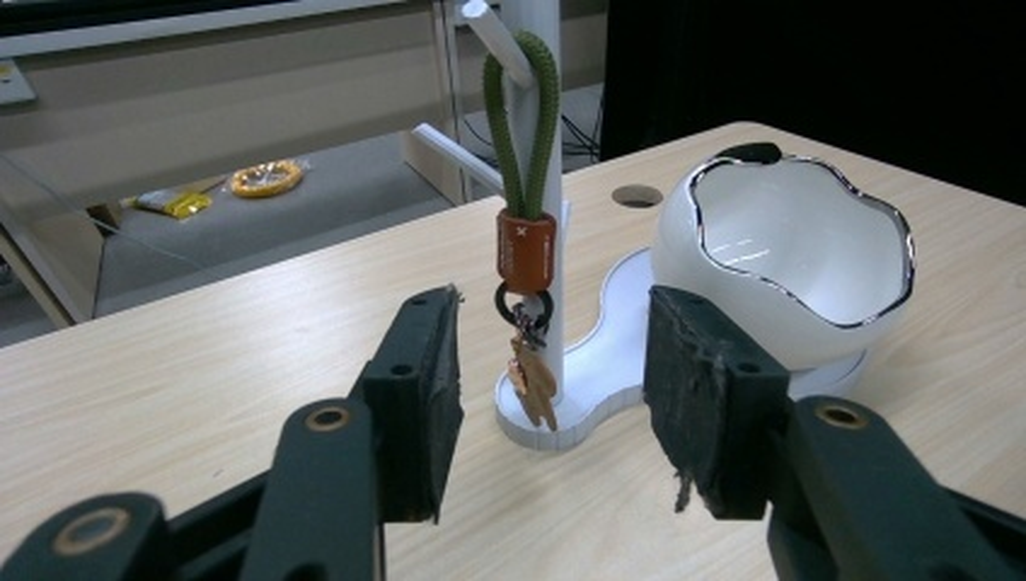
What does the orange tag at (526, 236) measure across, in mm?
23 mm.
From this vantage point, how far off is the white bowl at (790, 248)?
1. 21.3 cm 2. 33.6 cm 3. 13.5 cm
2
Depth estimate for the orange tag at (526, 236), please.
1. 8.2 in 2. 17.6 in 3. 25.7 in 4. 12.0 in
1
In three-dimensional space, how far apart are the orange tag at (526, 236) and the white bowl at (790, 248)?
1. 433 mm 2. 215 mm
2
